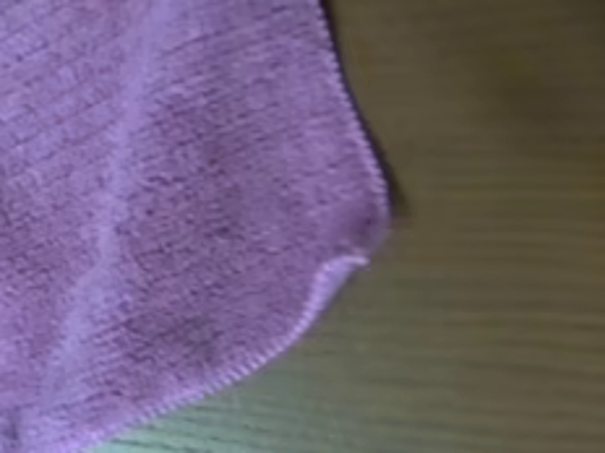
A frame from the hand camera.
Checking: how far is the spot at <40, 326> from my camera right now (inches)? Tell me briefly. I'd estimate 9.5 in.
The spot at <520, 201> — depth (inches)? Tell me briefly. About 9.0 in from the camera.
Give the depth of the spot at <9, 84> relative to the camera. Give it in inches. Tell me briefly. Depth: 9.6 in.
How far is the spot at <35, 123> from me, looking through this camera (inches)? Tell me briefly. The spot at <35, 123> sits about 9.5 in away.
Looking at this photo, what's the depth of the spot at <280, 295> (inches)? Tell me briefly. 9.2 in or so.
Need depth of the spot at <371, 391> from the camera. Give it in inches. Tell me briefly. Depth: 9.2 in.
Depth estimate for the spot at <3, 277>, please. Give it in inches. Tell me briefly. Around 9.6 in.
